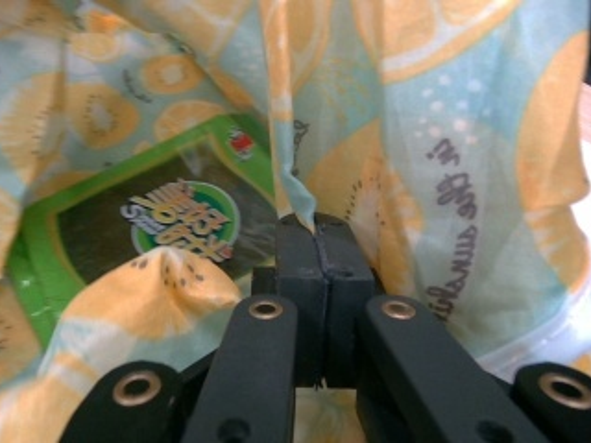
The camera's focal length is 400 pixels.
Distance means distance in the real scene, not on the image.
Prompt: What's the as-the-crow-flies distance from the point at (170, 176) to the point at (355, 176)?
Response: About 14.0 cm.

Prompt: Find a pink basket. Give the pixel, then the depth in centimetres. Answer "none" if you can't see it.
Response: none

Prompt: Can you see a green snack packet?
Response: yes

